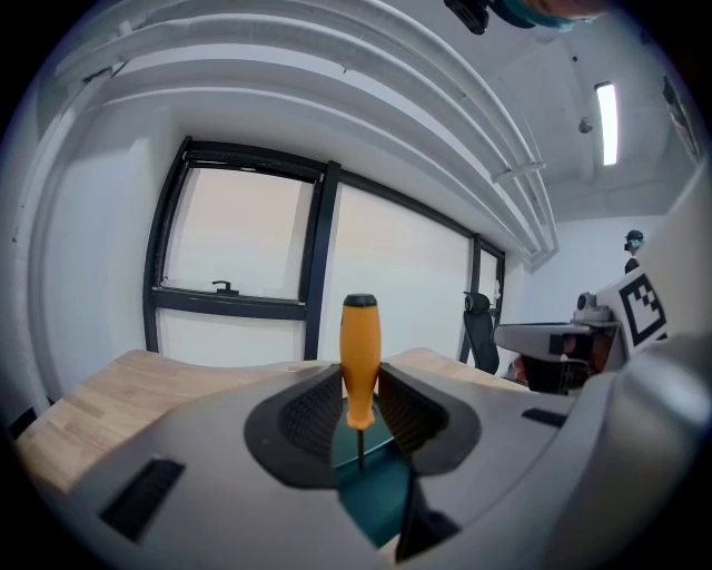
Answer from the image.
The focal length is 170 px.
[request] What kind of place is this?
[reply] An indoor room with white walls
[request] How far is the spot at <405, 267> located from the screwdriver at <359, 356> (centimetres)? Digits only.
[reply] 115.2
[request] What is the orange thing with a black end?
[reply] It is a screwdriver.
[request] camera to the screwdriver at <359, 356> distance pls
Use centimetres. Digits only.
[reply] 9.8
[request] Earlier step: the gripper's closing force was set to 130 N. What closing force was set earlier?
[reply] The closing force was set to 130 N.
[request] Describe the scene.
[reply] A gripper with dark, textured fingers holds an orange-handled screwdriver upright in a white room. Behind it are a light wooden surface, black-framed windows and a dark office chair. White pipes run along the upper wall, and a bright light hangs from the ceiling.
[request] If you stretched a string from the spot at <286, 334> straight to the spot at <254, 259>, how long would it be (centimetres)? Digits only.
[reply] 41.5
